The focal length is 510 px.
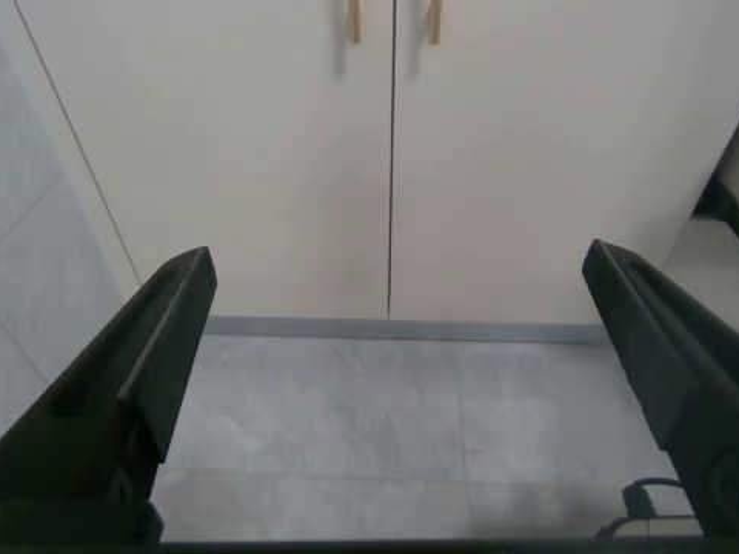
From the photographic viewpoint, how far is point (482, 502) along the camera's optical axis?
2.590 ft

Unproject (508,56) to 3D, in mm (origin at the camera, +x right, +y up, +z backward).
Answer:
(153, 243, -554)

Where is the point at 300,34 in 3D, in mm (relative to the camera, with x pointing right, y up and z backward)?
(-75, 263, -546)

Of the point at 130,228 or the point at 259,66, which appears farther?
the point at 130,228

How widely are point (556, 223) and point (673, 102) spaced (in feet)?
0.67

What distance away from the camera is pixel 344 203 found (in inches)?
27.88

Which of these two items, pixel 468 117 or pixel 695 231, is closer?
pixel 468 117

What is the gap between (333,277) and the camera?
0.82 meters

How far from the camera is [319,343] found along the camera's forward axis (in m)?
1.01

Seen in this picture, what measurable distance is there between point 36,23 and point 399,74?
40.7 cm

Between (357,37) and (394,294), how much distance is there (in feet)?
1.40

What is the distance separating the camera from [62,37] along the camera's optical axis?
55.8cm

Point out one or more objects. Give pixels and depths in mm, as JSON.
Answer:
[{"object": "floor", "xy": [334, 416], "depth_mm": 902}]

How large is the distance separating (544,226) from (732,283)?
332mm

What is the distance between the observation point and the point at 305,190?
2.281ft

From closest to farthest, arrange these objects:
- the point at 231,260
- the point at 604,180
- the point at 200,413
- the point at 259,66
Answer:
the point at 259,66 < the point at 604,180 < the point at 231,260 < the point at 200,413

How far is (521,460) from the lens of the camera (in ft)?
2.73

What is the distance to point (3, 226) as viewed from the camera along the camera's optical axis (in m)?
0.59
